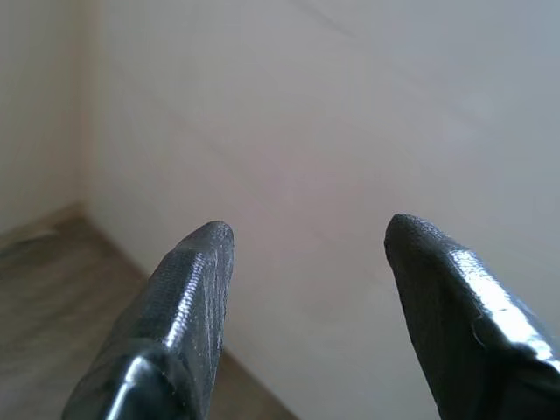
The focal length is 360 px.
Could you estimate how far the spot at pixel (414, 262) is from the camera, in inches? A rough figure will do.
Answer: 3 in
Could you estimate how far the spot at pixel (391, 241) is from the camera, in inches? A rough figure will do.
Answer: 4 in
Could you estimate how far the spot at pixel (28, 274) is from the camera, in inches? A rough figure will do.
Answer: 32 in
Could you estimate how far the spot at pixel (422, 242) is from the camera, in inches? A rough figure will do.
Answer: 3 in
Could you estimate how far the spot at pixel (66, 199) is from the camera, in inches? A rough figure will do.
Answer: 32 in
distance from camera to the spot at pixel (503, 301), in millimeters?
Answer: 61 mm
